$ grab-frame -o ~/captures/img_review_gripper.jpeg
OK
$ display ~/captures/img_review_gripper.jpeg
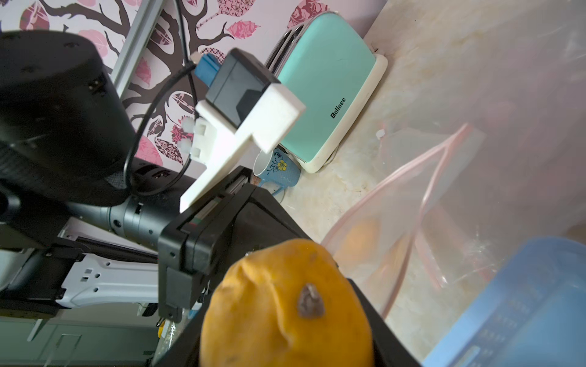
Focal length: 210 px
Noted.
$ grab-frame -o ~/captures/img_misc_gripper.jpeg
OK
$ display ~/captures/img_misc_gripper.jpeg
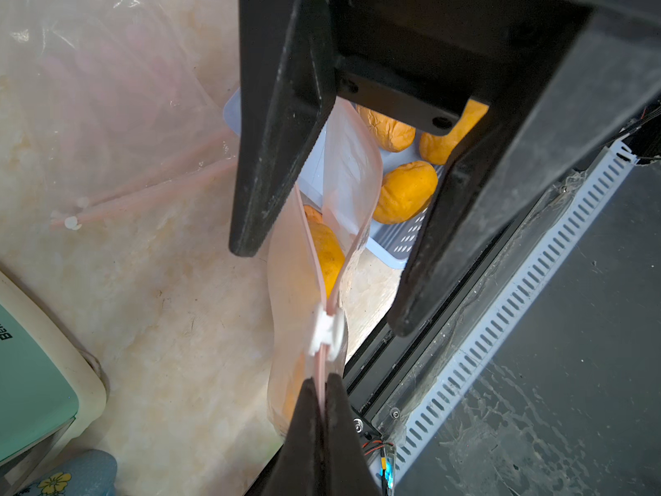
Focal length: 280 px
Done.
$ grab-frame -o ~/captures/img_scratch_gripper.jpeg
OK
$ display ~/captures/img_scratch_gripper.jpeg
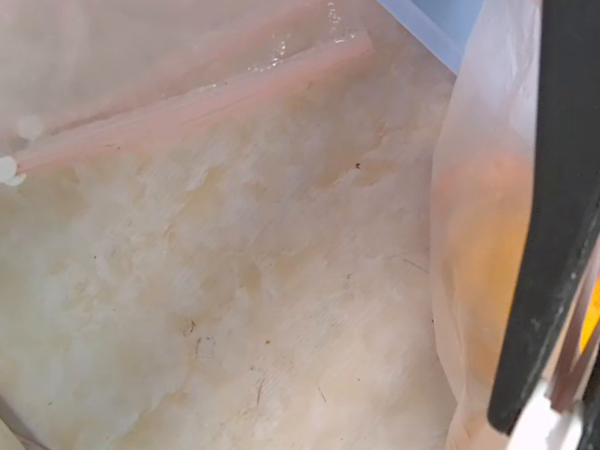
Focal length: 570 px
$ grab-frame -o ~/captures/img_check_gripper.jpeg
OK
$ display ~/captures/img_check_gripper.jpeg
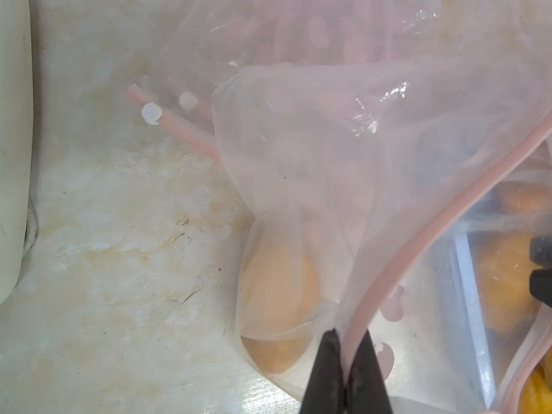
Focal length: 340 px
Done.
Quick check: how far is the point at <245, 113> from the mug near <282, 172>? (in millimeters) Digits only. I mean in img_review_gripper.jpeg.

389

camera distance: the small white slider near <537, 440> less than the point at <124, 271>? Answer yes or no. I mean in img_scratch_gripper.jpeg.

yes

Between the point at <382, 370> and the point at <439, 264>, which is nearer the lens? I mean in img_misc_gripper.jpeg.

point at <439, 264>

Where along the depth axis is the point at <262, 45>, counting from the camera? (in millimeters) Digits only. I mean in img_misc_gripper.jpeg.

69

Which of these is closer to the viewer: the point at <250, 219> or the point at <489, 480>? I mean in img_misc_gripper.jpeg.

point at <250, 219>

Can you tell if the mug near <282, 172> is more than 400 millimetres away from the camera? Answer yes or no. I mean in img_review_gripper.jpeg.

yes

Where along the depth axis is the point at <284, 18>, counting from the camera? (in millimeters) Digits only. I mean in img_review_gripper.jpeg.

530

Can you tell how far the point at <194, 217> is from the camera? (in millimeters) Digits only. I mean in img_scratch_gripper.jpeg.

405

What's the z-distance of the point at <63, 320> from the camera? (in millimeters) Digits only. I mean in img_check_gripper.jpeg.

320

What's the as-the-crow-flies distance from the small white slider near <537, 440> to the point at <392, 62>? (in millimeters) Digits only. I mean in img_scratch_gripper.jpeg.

310

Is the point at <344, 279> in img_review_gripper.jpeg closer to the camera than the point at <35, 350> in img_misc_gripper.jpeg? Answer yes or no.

yes

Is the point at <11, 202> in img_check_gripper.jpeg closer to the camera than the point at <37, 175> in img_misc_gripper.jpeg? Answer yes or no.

yes

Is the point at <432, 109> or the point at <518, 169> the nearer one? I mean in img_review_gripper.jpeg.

point at <518, 169>

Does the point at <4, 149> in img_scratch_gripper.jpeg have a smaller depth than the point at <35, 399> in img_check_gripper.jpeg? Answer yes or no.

no

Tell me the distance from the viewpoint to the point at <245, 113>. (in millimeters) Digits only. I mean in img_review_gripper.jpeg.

105

